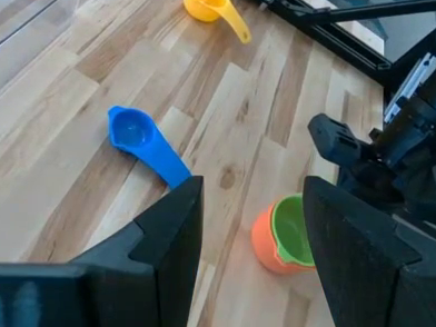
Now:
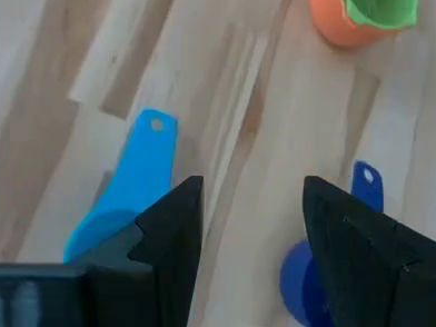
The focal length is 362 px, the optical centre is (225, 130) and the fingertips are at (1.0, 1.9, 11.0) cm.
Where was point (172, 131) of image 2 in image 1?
out of view
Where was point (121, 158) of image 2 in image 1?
out of view
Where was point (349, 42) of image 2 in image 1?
[282, 271]
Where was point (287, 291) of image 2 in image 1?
out of view
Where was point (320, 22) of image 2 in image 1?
[259, 254]
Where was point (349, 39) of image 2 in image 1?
[281, 269]
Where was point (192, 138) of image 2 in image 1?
out of view
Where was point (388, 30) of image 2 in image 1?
[308, 266]
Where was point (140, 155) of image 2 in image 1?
out of view
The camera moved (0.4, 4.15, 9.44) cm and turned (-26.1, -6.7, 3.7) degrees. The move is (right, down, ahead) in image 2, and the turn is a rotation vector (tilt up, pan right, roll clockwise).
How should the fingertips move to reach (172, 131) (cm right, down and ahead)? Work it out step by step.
In image 1: out of view, so can't triangulate
Depth by eye ≈ 26.1 cm
Right of the camera = (x - centre x) * depth / focal length = (172 - 225) * 26.1 / 362 = -3.8 cm
Down from the camera = (y - centre y) * depth / focal length = (131 - 130) * 26.1 / 362 = 0.1 cm
From the fingertips = (right, down, depth) - fingertips = (-3.8, 0.1, 26.1) - (1.0, 1.9, 11.0) = (-4.8, -1.8, 15.1) cm
Between the fingers? no
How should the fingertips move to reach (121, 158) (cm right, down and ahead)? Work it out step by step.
In image 1: out of view, so can't triangulate
Depth by eye ≈ 24.2 cm
Right of the camera = (x - centre x) * depth / focal length = (121 - 225) * 24.2 / 362 = -7.0 cm
Down from the camera = (y - centre y) * depth / focal length = (158 - 130) * 24.2 / 362 = 1.9 cm
From the fingertips = (right, down, depth) - fingertips = (-7.0, 1.9, 24.2) - (1.0, 1.9, 11.0) = (-8.0, 0.0, 13.2) cm
Between the fingers? no
